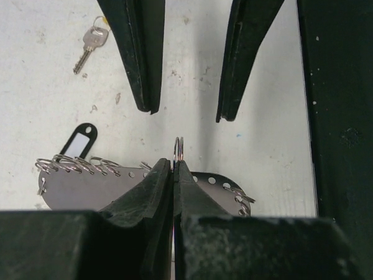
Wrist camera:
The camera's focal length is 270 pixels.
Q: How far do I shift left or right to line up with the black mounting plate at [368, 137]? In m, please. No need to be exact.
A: right by 0.14 meters
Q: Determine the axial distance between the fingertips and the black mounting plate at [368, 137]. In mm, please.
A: 38 millimeters
